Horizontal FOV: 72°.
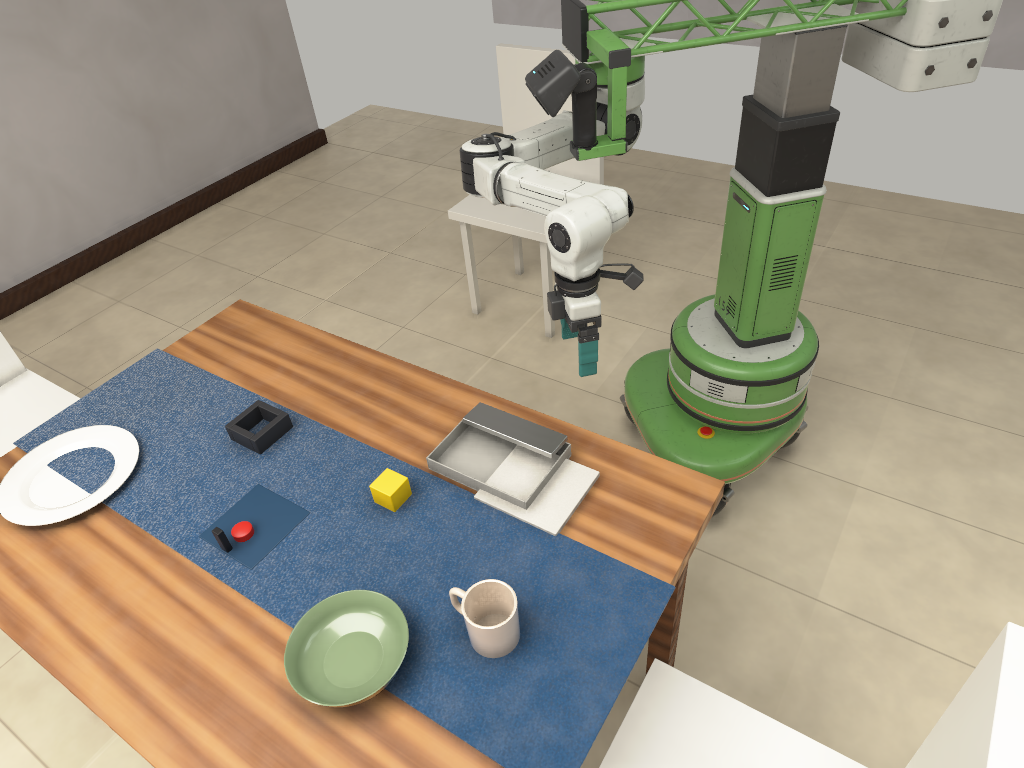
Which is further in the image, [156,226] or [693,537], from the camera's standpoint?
[156,226]

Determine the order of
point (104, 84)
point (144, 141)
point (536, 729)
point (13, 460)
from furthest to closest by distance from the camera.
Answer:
point (144, 141) → point (104, 84) → point (13, 460) → point (536, 729)

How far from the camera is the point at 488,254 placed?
3363 millimetres

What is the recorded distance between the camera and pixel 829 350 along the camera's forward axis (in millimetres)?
2641

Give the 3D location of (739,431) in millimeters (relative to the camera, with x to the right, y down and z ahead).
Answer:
(634, 132, 1977)

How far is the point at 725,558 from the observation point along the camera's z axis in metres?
2.00

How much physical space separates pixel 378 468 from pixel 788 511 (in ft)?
4.37

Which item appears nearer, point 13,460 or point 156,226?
point 13,460

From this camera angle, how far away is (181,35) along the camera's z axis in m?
3.68

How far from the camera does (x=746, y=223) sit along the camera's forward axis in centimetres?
171.4

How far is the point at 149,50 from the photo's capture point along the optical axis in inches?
140.36

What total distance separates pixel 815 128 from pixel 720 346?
0.60 m

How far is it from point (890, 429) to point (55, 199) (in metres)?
3.74

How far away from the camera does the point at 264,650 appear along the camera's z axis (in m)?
1.08

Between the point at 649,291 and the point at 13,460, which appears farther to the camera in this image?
the point at 649,291

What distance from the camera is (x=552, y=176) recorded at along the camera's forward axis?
3.736 feet

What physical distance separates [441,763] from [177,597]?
0.53 metres

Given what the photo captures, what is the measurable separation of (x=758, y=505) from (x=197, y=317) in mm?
2459

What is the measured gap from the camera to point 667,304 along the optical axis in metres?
2.94

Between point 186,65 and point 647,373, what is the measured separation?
3.10m

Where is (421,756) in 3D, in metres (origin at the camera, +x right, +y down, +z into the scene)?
(-0.121, 0.498, 0.948)

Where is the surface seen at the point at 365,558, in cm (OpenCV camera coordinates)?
(-24.6, 29.3, 119.1)

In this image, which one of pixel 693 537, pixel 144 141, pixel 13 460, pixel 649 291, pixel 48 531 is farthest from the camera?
pixel 144 141
